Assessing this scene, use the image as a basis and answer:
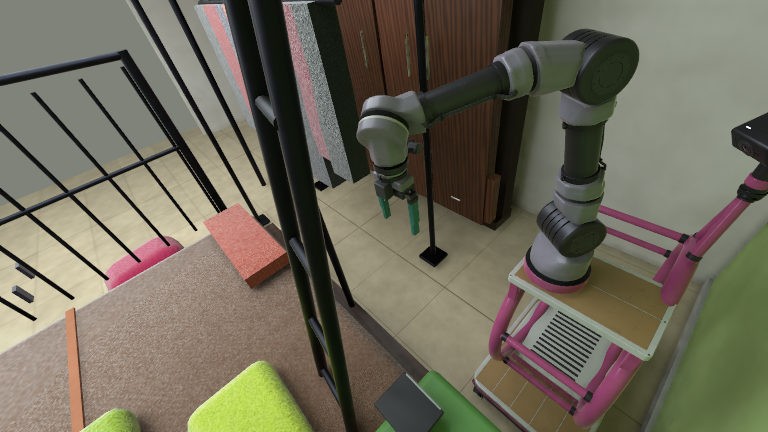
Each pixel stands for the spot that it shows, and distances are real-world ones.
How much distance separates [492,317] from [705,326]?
0.985 m

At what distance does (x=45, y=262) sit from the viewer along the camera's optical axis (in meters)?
3.019

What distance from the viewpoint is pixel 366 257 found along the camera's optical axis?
2.457 m

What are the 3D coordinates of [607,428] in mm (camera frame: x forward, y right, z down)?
(1442, 1050, 999)

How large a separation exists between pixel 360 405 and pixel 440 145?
170.1 centimetres

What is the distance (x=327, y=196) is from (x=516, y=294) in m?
2.407

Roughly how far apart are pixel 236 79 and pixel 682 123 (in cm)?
263.0

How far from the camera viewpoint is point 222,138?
4674 mm

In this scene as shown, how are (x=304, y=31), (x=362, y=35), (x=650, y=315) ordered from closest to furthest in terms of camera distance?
(x=650, y=315)
(x=304, y=31)
(x=362, y=35)

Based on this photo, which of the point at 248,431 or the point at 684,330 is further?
the point at 684,330

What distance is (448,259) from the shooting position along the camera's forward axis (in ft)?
7.617

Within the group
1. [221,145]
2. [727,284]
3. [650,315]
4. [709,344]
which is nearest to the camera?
[650,315]

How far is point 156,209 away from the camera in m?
3.446

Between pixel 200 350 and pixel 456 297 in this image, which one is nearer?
pixel 200 350

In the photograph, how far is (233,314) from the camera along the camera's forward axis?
156.5 cm

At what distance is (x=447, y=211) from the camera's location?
2.721 meters

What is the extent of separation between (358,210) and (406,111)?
7.944ft

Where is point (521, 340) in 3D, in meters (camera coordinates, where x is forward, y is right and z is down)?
(1.517, 0.680, 0.615)

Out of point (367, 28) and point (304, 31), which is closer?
point (304, 31)

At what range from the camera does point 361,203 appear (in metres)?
2.986

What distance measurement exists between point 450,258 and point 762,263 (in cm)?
150.3

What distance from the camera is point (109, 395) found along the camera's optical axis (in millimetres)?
1342

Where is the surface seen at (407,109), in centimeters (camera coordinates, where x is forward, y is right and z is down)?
(51.0, 3.9, -17.7)
